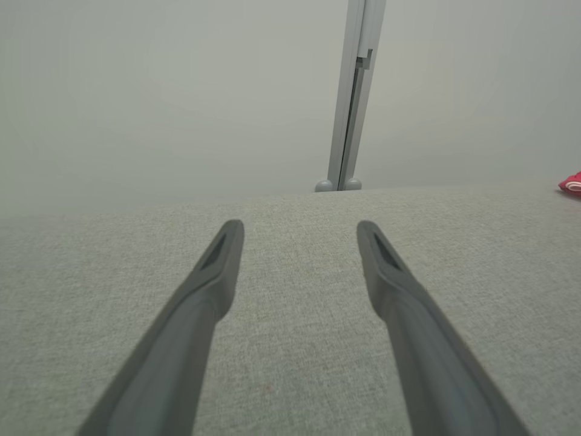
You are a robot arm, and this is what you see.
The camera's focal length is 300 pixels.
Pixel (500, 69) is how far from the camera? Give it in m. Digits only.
0.578
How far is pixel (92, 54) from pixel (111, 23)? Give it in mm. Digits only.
55
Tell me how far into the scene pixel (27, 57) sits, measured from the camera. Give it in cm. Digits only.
43.4
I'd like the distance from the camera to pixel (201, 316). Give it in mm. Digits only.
73
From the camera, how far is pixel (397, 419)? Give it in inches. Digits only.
5.1
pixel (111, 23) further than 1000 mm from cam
Nope
